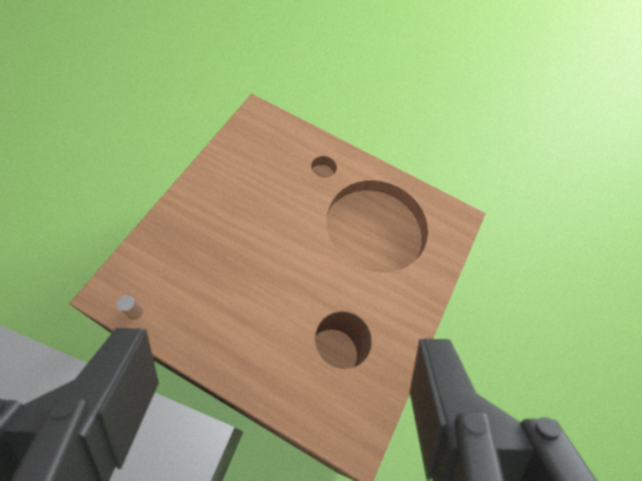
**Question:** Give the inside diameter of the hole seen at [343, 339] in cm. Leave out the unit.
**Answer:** 2.3

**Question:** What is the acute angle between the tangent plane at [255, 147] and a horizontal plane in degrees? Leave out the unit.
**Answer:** 0

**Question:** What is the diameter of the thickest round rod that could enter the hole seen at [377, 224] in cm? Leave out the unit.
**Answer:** 4.7

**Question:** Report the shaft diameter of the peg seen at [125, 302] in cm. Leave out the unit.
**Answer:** 0.6

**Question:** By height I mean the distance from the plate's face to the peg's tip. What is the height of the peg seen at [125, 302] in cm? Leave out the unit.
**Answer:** 1.3

